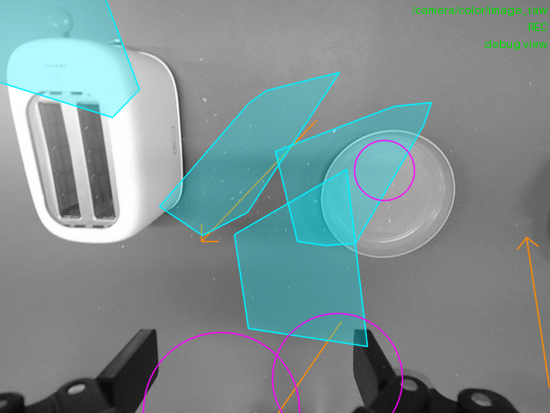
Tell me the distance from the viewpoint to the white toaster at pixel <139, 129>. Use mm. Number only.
364
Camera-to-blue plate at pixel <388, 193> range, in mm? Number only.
511
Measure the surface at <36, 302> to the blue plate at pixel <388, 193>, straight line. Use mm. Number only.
663
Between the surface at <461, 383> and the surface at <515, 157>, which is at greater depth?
surface at <461, 383>
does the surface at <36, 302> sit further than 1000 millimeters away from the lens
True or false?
false
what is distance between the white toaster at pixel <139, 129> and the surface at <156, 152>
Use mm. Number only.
51
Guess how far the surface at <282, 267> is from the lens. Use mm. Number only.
569
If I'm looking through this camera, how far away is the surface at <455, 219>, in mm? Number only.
528
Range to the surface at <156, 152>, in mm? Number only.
412
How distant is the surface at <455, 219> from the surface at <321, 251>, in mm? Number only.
217
